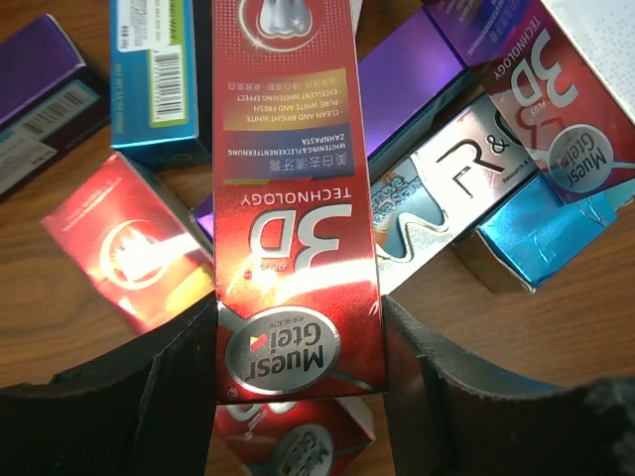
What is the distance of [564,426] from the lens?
0.042m

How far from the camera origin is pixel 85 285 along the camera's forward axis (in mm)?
236

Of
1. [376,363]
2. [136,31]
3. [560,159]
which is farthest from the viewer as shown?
[136,31]

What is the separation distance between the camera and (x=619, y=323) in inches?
8.57

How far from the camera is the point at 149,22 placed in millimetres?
212

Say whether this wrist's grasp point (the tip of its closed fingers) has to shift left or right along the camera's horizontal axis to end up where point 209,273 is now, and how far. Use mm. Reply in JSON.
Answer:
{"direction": "left", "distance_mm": 48}

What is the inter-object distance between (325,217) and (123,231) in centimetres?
12.2

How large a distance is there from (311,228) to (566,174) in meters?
0.118

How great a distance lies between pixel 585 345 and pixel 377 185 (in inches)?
5.94

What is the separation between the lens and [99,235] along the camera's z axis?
197 mm

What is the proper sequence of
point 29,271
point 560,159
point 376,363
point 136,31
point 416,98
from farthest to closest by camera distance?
point 29,271 → point 136,31 → point 416,98 → point 560,159 → point 376,363

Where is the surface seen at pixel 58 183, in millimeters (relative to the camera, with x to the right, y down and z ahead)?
(-170, -37, 245)

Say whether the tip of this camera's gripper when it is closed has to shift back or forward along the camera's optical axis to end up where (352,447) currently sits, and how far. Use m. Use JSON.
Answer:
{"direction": "forward", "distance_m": 0.031}

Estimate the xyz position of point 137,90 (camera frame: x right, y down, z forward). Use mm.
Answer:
(-101, -82, 208)

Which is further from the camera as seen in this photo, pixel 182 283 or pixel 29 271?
pixel 29 271

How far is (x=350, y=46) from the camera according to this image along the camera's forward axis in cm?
14.4

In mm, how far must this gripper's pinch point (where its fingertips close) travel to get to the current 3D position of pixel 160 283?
86

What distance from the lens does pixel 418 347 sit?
9.4cm

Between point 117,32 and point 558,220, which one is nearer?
point 558,220

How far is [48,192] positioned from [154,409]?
22.3 centimetres

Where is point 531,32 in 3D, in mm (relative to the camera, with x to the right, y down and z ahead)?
(79, -80, 146)

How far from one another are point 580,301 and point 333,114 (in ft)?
0.604

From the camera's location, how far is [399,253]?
0.189m

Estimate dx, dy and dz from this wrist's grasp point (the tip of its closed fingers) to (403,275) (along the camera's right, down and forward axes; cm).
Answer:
(4.7, -0.8, 4.0)

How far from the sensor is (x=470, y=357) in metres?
0.089

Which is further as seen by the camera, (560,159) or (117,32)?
(117,32)

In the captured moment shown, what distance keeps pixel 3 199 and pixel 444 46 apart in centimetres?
27.9
